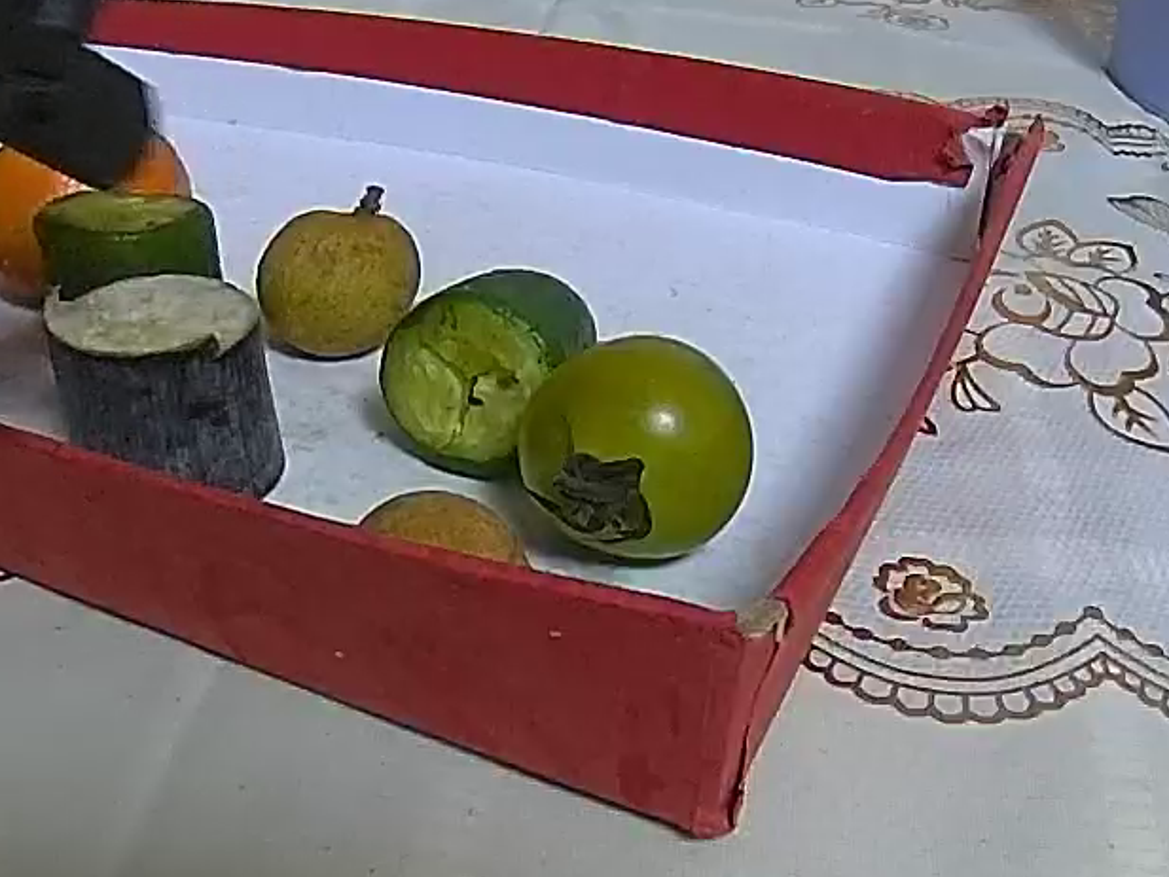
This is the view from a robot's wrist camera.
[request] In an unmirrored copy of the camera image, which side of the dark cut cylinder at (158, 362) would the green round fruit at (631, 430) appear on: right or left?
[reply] Right.
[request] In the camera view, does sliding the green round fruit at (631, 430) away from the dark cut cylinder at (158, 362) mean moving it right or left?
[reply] Right.
